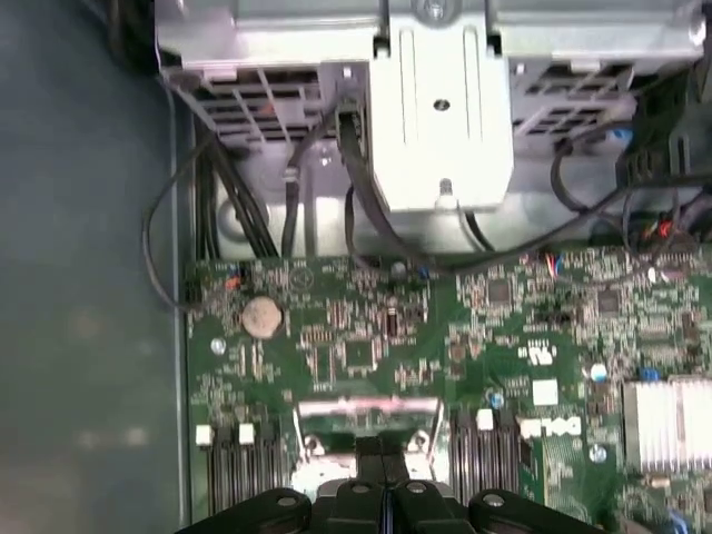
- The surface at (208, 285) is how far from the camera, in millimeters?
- 228 mm
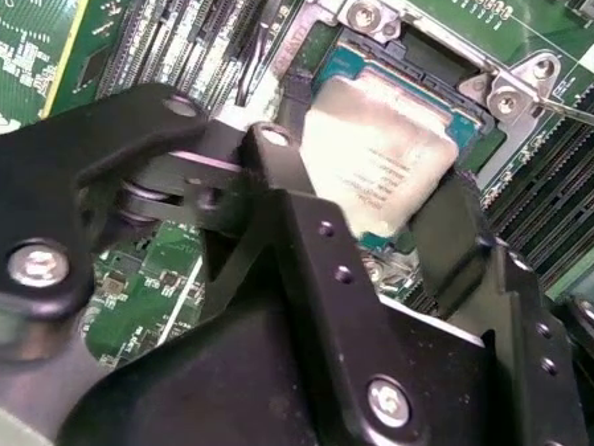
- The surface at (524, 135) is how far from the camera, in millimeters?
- 149 mm
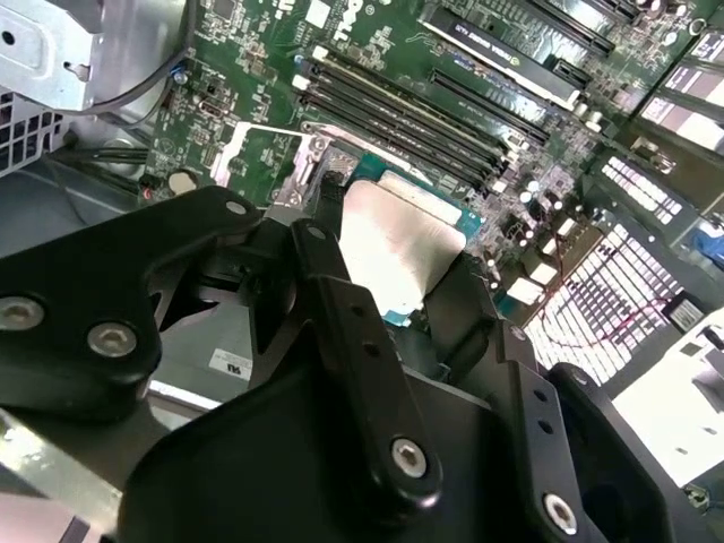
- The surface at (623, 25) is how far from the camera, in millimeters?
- 268 mm
